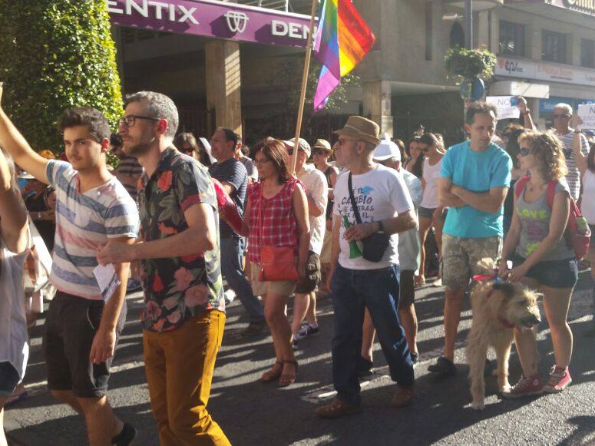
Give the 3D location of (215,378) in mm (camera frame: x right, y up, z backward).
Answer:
(-665, -1261, -5742)

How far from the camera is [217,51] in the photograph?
1655 centimetres

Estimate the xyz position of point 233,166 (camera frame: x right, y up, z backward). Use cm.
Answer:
(-64, 56, -702)

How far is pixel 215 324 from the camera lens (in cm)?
320

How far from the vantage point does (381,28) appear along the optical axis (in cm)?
2252

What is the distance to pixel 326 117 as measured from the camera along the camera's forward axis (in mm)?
19544

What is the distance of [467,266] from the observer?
5.62 m

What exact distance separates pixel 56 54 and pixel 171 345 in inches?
244

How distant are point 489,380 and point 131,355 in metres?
3.11

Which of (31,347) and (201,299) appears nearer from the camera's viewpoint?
(201,299)

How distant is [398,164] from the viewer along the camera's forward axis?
6.86m

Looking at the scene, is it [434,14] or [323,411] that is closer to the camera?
[323,411]

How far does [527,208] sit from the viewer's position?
5344mm

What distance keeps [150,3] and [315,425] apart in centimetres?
1124

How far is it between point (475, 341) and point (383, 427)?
88cm

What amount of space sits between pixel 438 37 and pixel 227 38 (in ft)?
38.6

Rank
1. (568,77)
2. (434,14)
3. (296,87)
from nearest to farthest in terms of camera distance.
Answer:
(296,87), (434,14), (568,77)

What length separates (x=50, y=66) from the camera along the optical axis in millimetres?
8301

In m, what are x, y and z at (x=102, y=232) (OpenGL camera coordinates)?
(-0.95, -0.05, -3.43)

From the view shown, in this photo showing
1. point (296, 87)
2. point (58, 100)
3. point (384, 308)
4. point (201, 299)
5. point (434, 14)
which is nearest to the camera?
point (201, 299)

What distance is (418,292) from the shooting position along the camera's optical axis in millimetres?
8934

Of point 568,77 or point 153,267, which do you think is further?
point 568,77

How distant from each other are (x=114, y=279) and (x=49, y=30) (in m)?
6.04
